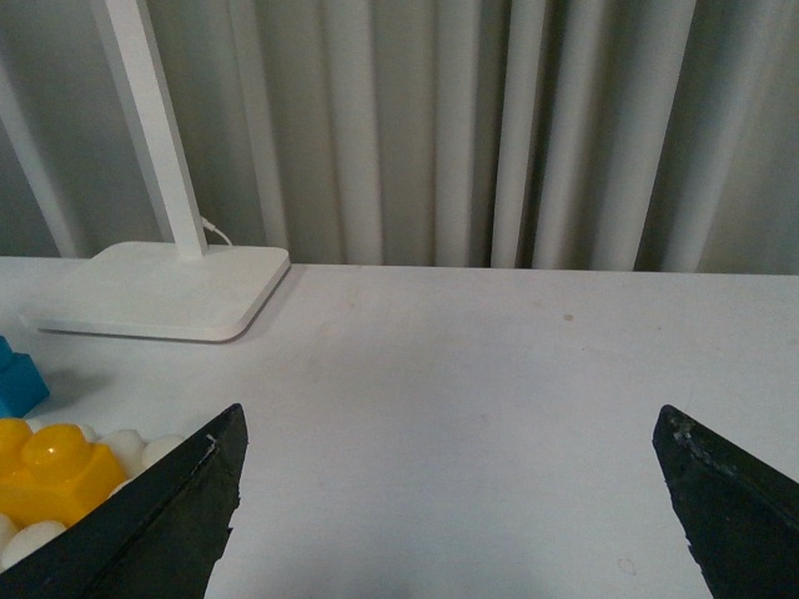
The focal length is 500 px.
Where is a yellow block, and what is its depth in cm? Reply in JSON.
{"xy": [56, 474], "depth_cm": 22.5}
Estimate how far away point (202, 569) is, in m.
0.082
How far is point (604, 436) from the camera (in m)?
0.329
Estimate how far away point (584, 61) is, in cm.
44.8
